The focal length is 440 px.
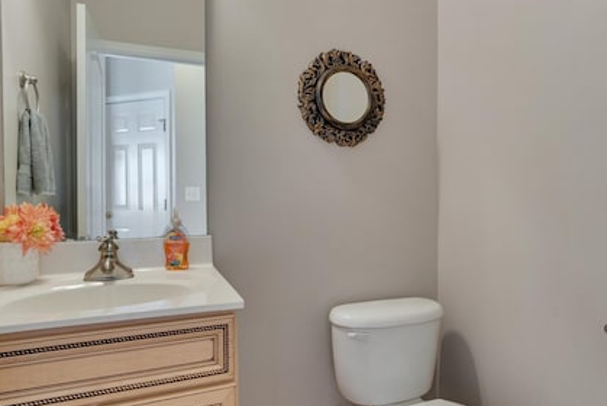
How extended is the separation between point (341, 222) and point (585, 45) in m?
1.03

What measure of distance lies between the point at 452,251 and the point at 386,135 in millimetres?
575

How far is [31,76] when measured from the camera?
1442mm

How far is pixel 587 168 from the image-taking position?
129 cm

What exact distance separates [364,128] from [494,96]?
515mm

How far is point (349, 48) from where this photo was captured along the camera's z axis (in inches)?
70.2

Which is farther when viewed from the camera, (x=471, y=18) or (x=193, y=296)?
(x=471, y=18)

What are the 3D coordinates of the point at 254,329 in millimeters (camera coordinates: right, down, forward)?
(-179, 472, 1658)

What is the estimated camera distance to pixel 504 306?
1590 mm

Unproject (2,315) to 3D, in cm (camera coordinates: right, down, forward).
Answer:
(-68, 25, 104)

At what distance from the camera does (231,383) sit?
1152 millimetres

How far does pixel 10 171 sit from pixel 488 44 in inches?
67.6

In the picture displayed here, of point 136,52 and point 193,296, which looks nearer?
point 193,296

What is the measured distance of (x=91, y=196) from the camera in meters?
1.50

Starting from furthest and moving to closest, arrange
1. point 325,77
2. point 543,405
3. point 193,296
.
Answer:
point 325,77 → point 543,405 → point 193,296

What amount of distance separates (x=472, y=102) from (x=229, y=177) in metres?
1.01

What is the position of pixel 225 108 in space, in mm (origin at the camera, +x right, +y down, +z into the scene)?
(-279, -344, 1606)

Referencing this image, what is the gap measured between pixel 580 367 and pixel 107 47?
72.2 inches

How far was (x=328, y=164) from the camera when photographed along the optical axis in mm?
1757

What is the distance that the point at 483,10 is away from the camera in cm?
168

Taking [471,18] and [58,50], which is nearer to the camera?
[58,50]

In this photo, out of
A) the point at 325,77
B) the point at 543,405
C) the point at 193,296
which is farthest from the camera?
the point at 325,77

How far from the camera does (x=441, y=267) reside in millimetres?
1929
